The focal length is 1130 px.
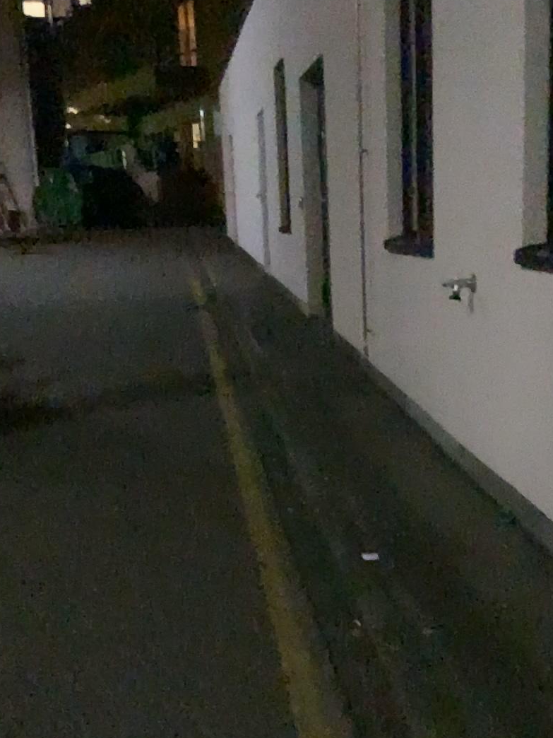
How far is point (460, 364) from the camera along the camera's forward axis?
4.87m

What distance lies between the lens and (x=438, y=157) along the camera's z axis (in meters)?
4.86

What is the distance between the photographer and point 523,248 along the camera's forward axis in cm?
401

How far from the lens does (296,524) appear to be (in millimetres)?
4409

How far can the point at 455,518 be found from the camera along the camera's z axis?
170 inches

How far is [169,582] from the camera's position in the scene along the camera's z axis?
3.88 metres

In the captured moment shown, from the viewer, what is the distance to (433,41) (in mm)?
4849

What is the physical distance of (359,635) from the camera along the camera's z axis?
337cm
